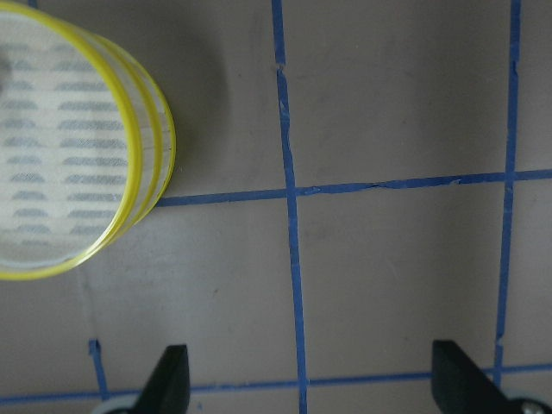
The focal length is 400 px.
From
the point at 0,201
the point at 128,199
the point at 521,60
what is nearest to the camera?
the point at 128,199

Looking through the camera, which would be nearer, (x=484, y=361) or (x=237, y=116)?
(x=237, y=116)

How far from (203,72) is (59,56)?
0.438 feet

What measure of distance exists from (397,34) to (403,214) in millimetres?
184

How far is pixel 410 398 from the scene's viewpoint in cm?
49.4

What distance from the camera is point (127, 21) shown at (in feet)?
1.317

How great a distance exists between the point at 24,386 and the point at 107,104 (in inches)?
15.16

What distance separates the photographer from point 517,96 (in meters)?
0.411

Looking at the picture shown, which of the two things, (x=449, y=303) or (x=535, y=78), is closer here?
(x=535, y=78)

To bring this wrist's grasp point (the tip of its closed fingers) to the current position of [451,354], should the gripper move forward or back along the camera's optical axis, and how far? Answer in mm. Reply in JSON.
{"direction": "back", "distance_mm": 28}

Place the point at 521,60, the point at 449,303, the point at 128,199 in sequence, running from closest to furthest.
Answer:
1. the point at 128,199
2. the point at 521,60
3. the point at 449,303

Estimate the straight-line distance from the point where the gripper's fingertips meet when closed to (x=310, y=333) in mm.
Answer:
329

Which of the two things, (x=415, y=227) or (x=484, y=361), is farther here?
(x=484, y=361)

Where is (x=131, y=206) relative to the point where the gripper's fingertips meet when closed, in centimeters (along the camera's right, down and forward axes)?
(-13.4, -5.8, 17.6)

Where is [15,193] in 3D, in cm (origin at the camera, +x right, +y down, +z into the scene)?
(-23.6, -1.2, 35.9)

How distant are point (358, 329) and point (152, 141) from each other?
1.028ft

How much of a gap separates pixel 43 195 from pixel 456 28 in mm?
424

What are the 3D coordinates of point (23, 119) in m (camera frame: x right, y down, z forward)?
(-0.219, -0.075, 0.344)

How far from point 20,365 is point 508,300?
1.932ft

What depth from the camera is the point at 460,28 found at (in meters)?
0.396

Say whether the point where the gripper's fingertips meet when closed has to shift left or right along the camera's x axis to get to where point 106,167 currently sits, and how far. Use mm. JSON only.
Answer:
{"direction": "left", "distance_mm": 162}

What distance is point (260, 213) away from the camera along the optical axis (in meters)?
0.443

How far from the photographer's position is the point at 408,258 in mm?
451

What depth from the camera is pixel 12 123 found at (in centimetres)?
34.5

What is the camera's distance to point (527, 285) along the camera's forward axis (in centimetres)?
46.1

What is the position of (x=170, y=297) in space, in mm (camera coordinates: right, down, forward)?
(-125, 105, 466)

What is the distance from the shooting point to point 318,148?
1.385 feet
